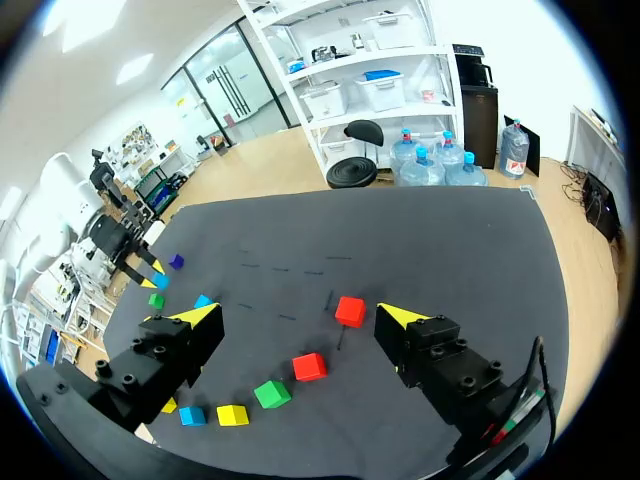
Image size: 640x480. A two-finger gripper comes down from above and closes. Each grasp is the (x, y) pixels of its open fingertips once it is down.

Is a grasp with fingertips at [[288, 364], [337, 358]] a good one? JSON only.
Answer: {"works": true}

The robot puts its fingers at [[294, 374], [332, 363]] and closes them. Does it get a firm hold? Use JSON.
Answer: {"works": true}

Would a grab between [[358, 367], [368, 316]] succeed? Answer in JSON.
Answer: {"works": false, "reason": "finger_hits_object"}

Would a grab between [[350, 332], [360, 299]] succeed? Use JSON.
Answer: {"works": true}

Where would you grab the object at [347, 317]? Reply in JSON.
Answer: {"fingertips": [[334, 312], [372, 318]]}

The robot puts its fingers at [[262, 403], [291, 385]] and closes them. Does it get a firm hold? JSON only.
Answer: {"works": true}

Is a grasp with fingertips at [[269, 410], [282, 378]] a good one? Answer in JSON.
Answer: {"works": true}

